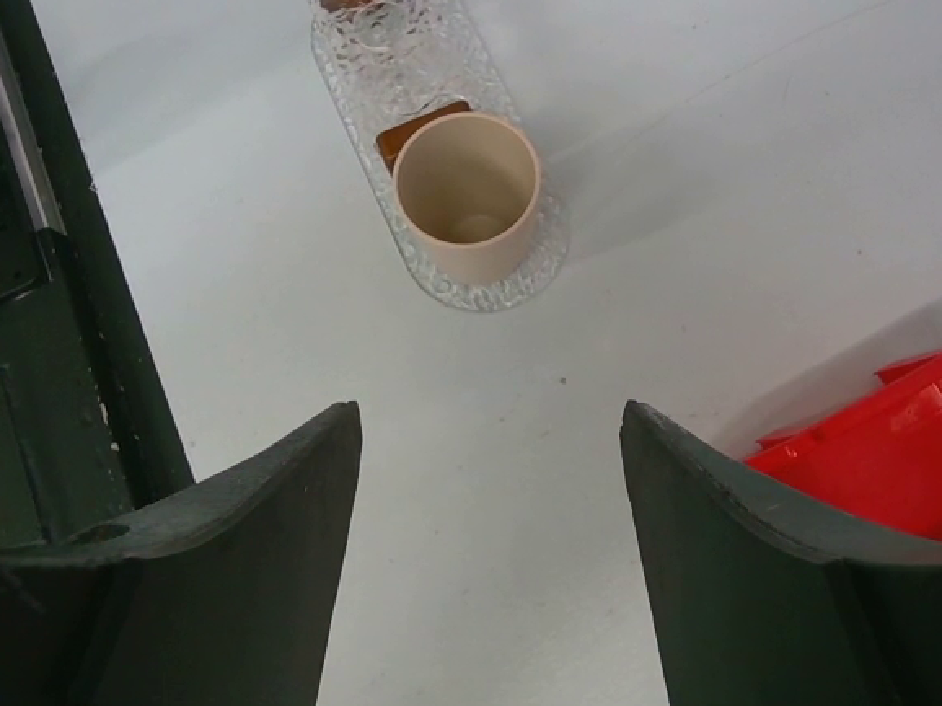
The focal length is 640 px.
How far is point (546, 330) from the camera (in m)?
0.42
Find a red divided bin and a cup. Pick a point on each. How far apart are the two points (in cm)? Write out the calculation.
Red divided bin: pixel (913, 460), depth ≈ 39.2 cm
Cup: pixel (466, 172), depth ≈ 38.4 cm
Gap across the image ≈ 32.8 cm
Depth gap = 39.2 - 38.4 = 0.8 cm
Distance = √(gap across the image² + depth gap²) = √(32.8² + 0.8²) = 32.8 cm
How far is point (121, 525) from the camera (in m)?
0.08
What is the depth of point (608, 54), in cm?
46.6
